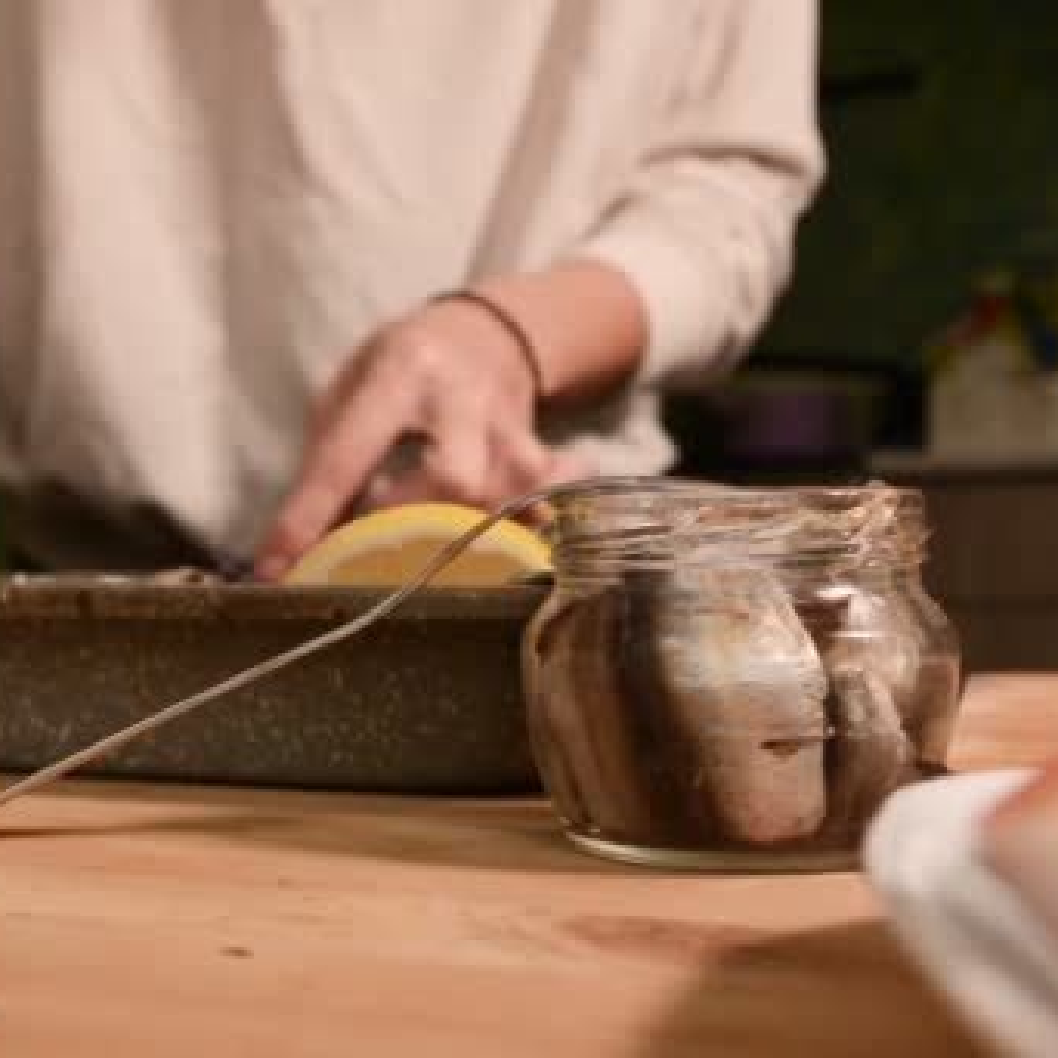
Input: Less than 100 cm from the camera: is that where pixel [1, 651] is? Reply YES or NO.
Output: YES
